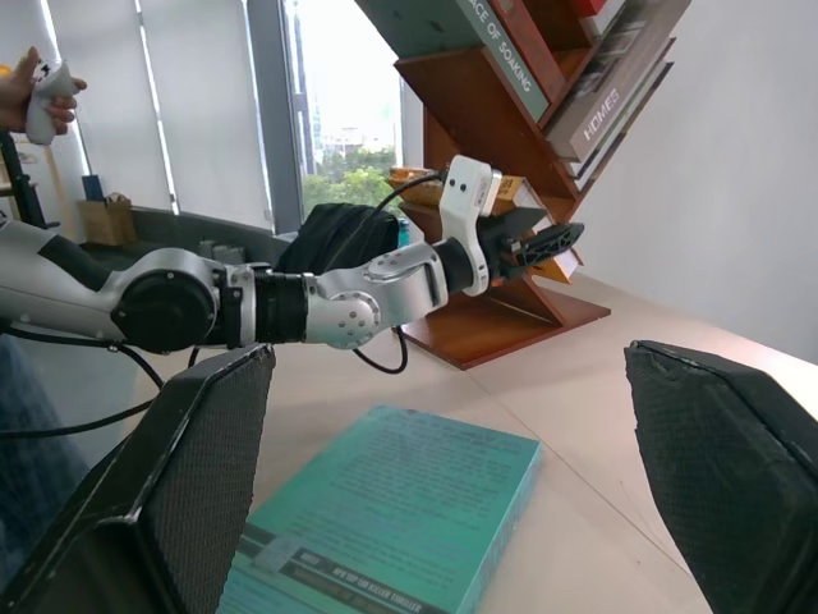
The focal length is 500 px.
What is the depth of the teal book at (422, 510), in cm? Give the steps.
True size ≈ 19.3 cm
Edges: (258, 510), (523, 510)
Apparent size = 523 - 258 = 265 px
Distance = focal length * true size / apparent size = 500 * 19.3 / 265 = 36.4 cm
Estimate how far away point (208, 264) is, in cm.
38.0
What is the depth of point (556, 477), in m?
0.411
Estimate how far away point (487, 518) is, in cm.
33.7
